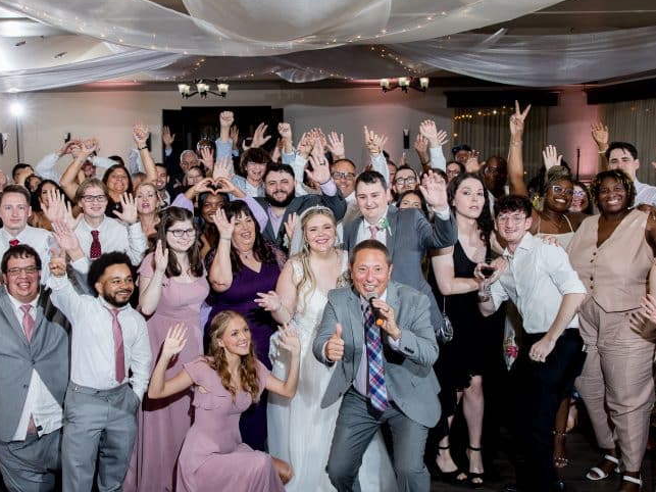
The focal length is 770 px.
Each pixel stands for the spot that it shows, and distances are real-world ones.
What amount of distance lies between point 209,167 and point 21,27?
2442mm

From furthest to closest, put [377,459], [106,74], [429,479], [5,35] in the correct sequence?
[5,35], [106,74], [377,459], [429,479]

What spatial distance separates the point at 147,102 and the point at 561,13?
845 cm

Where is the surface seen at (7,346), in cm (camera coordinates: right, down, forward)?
(-155, 49, 363)

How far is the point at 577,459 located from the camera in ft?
14.9

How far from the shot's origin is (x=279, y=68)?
5.92m

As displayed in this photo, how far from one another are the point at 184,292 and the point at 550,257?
1.78 metres

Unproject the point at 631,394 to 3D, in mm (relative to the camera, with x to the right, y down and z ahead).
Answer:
(1556, 763, 4045)

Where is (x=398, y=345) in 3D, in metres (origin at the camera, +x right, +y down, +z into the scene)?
(0.28, 0.40, 3.09)

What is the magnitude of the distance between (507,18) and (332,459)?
2.70m

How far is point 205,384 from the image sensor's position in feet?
11.4

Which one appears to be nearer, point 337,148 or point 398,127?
point 337,148

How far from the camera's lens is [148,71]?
232 inches

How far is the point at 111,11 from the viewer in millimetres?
4038

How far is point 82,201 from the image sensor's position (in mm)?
4623

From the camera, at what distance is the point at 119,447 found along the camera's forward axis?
361cm

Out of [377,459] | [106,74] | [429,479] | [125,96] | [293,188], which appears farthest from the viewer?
[125,96]

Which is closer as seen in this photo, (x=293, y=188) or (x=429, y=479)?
(x=429, y=479)

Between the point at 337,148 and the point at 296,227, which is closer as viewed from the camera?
the point at 296,227

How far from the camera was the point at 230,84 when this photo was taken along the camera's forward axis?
13.0m

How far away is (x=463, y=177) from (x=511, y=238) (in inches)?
19.1

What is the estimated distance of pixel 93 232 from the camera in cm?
463

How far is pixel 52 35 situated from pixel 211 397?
5474mm
